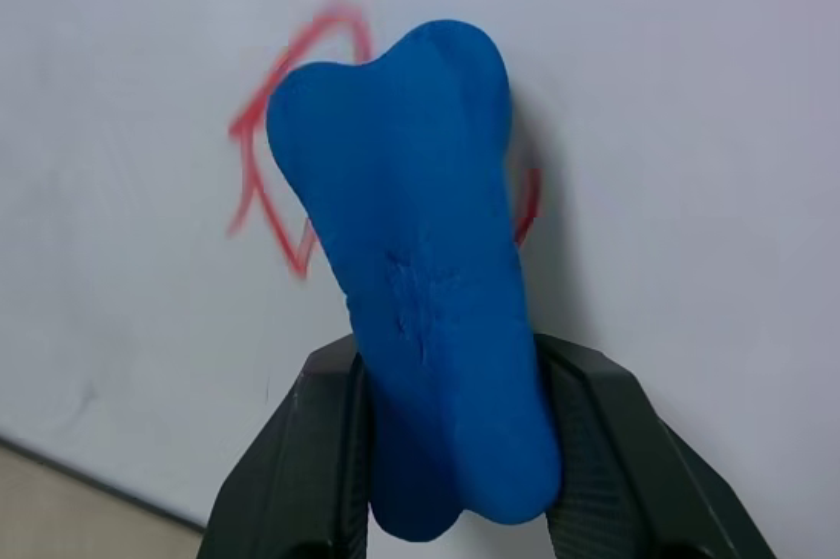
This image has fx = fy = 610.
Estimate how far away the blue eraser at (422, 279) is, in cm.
8.4
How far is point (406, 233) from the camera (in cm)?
8.1
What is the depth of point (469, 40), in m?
0.082
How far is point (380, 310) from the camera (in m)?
0.083
